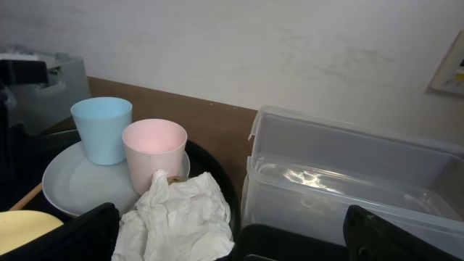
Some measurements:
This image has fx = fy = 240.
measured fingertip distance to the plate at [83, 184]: 30 cm
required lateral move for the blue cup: left
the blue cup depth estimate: 31 cm
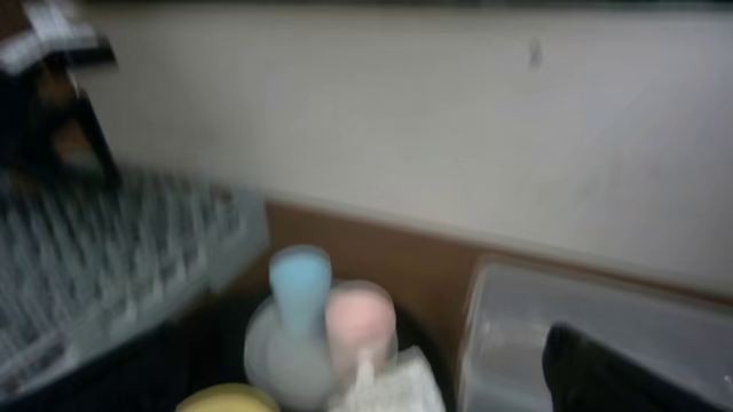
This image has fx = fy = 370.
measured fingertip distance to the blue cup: 41 cm
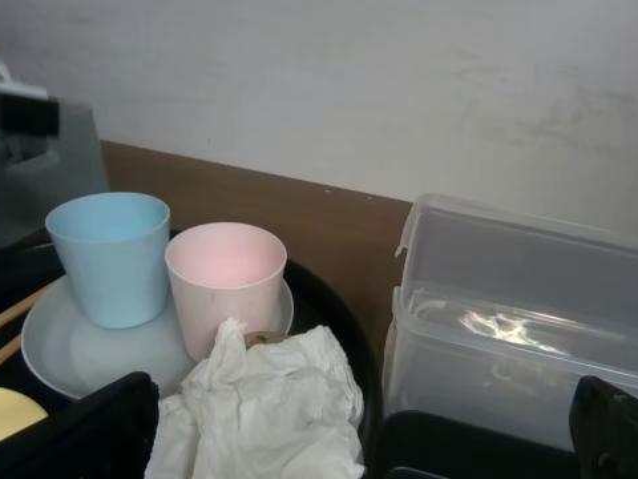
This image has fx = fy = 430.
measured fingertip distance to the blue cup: 32 cm
